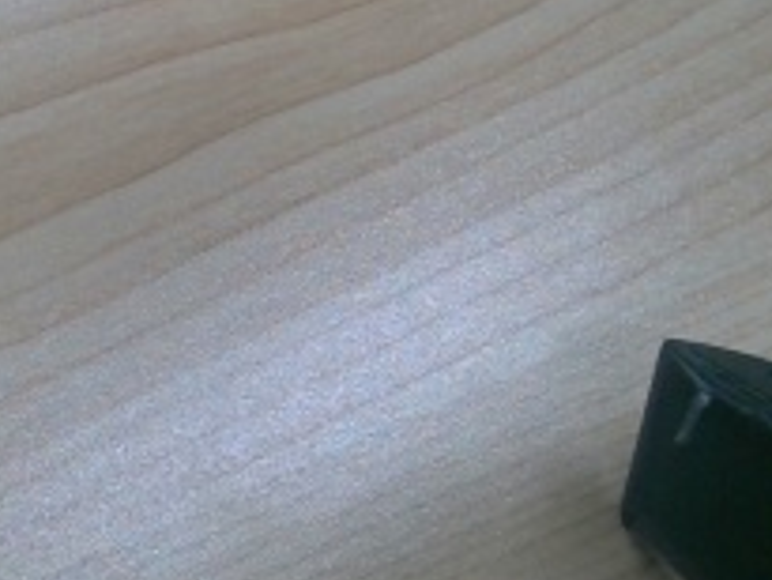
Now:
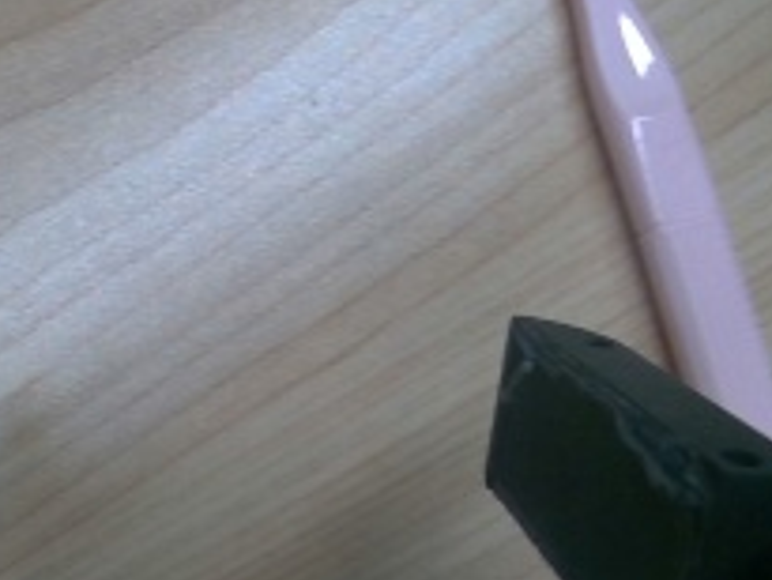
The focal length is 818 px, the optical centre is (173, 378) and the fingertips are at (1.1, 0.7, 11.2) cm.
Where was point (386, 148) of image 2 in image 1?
[634, 98]
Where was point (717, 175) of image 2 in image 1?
out of view
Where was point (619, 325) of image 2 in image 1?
out of view
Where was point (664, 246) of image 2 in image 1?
out of view
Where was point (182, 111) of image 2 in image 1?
[422, 45]
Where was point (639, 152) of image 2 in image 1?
out of view
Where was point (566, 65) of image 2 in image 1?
out of view
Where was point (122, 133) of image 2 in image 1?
[363, 57]
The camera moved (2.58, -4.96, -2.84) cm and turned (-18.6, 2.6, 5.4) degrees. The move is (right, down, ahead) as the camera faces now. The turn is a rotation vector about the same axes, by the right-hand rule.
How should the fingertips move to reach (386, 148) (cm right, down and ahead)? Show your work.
Match in image 1: (634, 98)
Lens distortion: small
Without the rotation = (634, 98) rotated by (18.6, -2.6, -5.4) degrees = (625, -288)
Disparity in y = -288 - 148 = -436 px
Pixels from centre = -288 - 378 = -666 px
Depth = (focal length · move down - pixels from centre · move ahead) / disparity = (818 · (-4.96) - (-666) · (-2.84)) / (-436) = (-4057.28 - 1891.44) / (-436) = -5948.72 / (-436) = 13.6 cm
Right of the camera = (x - centre x) · depth / focal length = (386 - 173) · 13.6 / 818 = 3.5 cm
Down from the camera = (y - centre y) · depth / focal length = (148 - 378) · 13.6 / 818 = -3.8 cm
From the fingertips = (right, down, depth) - fingertips = (3.5, -3.8, 13.6) - (1.1, 0.7, 11.2) = (2.4, -4.5, 2.4) cm
Would the fingertips close on that exact spot? no
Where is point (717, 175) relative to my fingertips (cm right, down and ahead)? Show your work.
Match in image 1: out of view, so can't triangulate
Depth ≈ 13.6 cm
Right of the camera ≈ 9.2 cm
Down from the camera ≈ -3.4 cm
From the fingertips = (right, down, depth) - fingertips = (9.2, -3.4, 13.6) - (1.1, 0.7, 11.2) = (8.1, -4.1, 2.4) cm
Would the fingertips close on that exact spot? no
